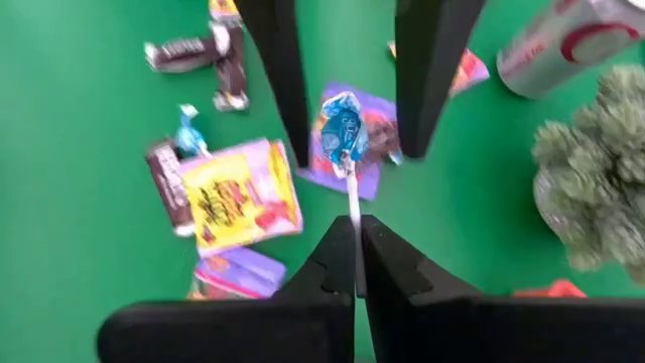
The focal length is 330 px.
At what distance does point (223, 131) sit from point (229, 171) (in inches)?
1.83

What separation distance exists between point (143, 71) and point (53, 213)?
5.78 inches

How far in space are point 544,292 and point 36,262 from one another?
1.434 feet

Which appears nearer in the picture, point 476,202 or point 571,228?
point 571,228

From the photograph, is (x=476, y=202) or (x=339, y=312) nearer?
(x=339, y=312)

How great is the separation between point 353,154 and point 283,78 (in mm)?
44

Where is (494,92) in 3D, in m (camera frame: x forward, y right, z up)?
(0.331, 0.175, 0.089)

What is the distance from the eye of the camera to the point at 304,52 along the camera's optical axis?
32.4cm

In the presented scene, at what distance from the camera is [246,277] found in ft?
0.867

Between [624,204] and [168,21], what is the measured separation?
15.69 inches

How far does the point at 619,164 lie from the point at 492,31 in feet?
0.661

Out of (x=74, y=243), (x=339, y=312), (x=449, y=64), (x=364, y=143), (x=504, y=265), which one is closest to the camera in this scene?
(x=339, y=312)

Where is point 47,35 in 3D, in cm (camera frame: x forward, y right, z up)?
(30.8, -25.8, 13.6)

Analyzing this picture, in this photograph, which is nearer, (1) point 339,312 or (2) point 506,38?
(1) point 339,312

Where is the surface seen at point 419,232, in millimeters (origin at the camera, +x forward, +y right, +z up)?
(297, 89, -47)

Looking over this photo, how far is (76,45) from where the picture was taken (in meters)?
0.308

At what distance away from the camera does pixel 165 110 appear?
11.86 inches

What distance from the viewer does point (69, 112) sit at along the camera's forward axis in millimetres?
294

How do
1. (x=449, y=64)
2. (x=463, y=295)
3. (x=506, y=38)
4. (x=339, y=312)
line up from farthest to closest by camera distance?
(x=506, y=38), (x=449, y=64), (x=463, y=295), (x=339, y=312)

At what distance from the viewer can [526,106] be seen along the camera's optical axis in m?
0.330

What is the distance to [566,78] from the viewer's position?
0.284 m

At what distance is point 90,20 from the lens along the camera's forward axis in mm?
314

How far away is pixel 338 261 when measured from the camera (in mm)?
73
